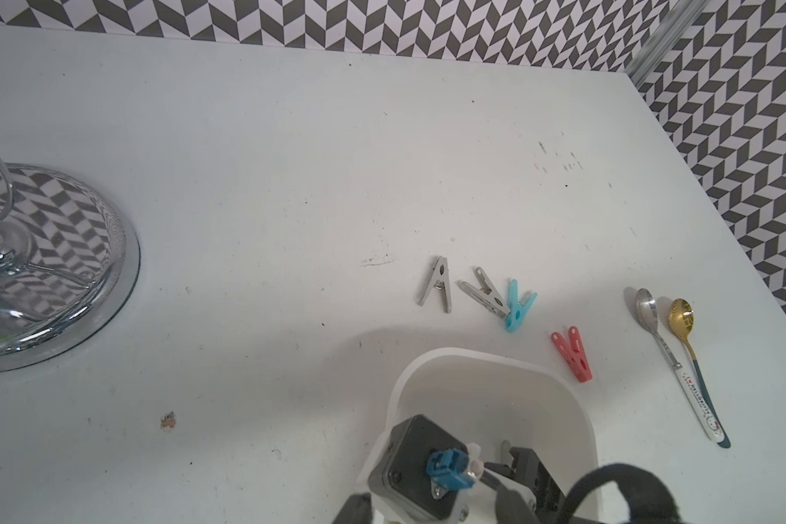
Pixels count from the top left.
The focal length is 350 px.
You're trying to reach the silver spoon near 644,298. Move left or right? Right.
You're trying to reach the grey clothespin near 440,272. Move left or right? Right.
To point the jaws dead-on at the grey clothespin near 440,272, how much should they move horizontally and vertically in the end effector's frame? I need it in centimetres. Right: 3 centimetres, then down: 5 centimetres.
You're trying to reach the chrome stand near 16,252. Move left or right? Left.
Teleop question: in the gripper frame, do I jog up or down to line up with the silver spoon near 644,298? Down.
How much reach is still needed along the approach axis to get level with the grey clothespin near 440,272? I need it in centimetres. 28 centimetres.
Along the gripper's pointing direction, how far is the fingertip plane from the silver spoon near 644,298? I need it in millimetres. 326 millimetres.
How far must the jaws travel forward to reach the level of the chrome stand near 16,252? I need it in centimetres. 17 centimetres.
